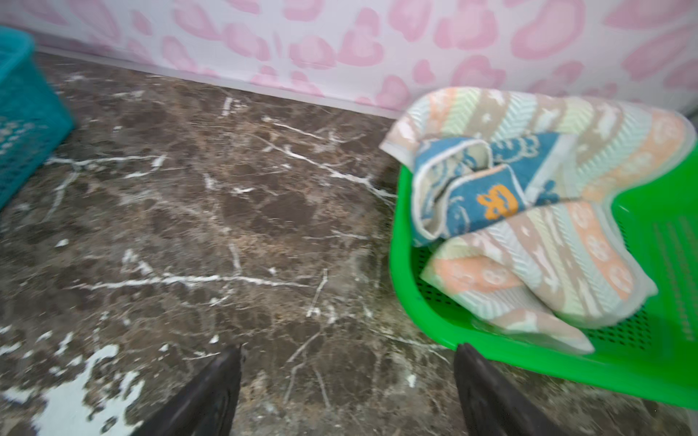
Comparing pixel (505, 394) with the bunched blue towel located at (475, 204), the nearer to the camera is pixel (505, 394).
The distance between the lens and the crumpled chevron-striped towel located at (529, 113) is 28.5 centimetres.
The distance between the lens and pixel (75, 339) is 26.3 centimetres.
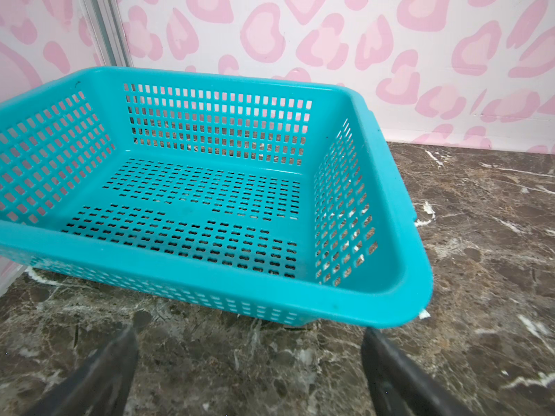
Comparing pixel (50, 52) with the blue basket located at (175, 266), the nearer to the camera is the blue basket located at (175, 266).
The distance between the lens and pixel (225, 129) is 31.5 centimetres.
The distance between the lens and pixel (72, 364) is 15.2 centimetres.
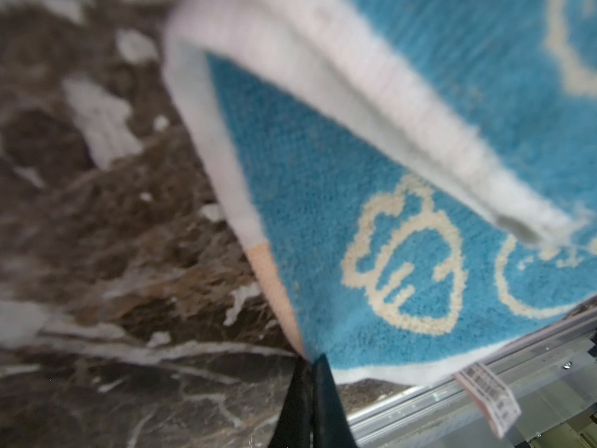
Comparing the blue towel located at (387, 232) with pixel (498, 270), the nearer to the camera is the blue towel located at (387, 232).
The distance between the lens and pixel (225, 271) is 6.2 centimetres.
The distance between the lens and pixel (161, 427) is 9.2 centimetres.
